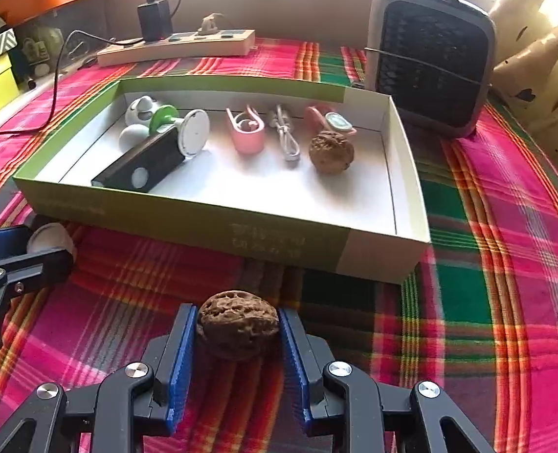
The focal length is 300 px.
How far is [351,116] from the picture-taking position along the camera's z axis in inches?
8.90

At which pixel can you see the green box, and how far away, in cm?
[188, 212], 12.9 cm

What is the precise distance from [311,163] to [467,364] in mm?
155

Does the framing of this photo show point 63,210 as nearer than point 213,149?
Yes

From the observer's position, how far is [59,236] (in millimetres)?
130

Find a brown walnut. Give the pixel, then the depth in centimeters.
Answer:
[239, 325], 10.1 centimeters

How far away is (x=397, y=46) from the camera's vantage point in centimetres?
20.6

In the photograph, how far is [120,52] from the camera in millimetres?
366

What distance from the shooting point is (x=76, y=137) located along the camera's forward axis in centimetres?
18.9

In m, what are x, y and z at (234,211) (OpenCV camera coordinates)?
(-0.018, -0.006, 0.123)

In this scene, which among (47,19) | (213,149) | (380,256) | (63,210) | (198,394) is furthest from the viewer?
(47,19)

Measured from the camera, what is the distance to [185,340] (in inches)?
3.57

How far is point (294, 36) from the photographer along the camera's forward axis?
0.482m

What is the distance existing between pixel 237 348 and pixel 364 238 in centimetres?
6.6

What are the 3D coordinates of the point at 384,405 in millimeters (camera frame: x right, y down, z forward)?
(31, 48, 68)

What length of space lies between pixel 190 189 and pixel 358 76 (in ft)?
0.900

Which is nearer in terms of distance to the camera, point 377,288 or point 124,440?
point 124,440

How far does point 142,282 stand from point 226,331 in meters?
0.060

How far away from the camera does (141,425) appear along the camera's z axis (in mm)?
58
